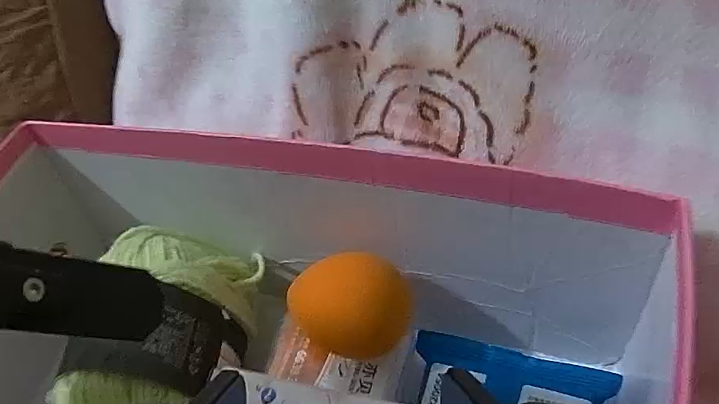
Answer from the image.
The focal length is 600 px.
Would taping a card over the left half of the image leave the pink box located at column 565, row 268 mostly uncovered?
Answer:
Yes
If the image centre were the origin and the x-axis pointed right, would the pink box located at column 565, row 268's x value be positive or negative?
Answer:
Positive
